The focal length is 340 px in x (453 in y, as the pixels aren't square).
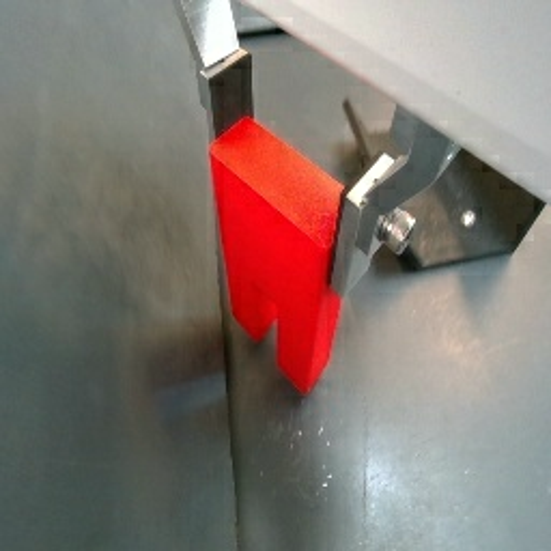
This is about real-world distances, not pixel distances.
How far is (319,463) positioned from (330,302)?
3.15 inches

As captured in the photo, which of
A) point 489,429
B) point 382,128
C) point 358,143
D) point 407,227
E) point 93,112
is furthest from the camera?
point 382,128

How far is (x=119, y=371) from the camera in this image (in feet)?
0.522

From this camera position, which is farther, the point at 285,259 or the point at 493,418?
the point at 493,418

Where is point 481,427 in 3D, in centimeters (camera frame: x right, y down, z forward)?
(12.6, 6.8, 19.8)

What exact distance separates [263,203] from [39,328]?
0.104m

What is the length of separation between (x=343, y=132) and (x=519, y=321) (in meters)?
0.190

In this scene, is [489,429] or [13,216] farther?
[489,429]

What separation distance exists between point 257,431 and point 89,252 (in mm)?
120

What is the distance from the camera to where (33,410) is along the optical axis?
0.129 metres

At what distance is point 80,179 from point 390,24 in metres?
0.180

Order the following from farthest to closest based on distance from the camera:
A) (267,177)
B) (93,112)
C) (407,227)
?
(93,112) → (267,177) → (407,227)

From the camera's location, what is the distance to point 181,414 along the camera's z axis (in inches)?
6.80

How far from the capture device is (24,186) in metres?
0.164

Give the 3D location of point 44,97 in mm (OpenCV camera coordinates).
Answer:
(-133, -78, 196)

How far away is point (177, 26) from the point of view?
36.3 centimetres

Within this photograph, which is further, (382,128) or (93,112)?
(382,128)

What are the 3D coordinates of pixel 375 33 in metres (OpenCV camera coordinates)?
(0.022, -0.038, 0.070)

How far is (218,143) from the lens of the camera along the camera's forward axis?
143 millimetres

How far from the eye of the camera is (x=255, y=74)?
0.376 meters

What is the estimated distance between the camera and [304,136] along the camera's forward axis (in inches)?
12.80

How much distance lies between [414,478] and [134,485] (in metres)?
0.147

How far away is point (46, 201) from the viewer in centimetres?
16.9
